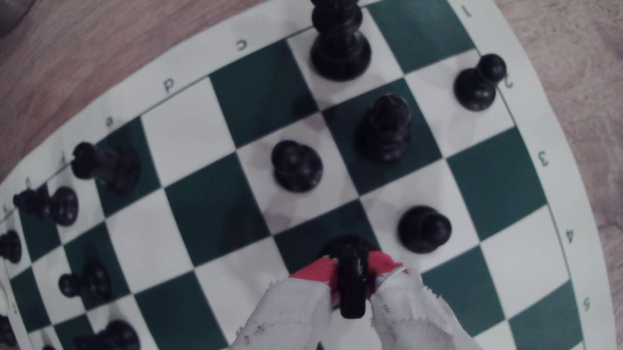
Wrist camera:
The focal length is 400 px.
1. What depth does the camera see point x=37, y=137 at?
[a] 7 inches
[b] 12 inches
[a]
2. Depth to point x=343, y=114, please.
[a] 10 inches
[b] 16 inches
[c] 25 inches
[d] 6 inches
[d]
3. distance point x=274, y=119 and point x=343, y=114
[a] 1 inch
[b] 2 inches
[a]
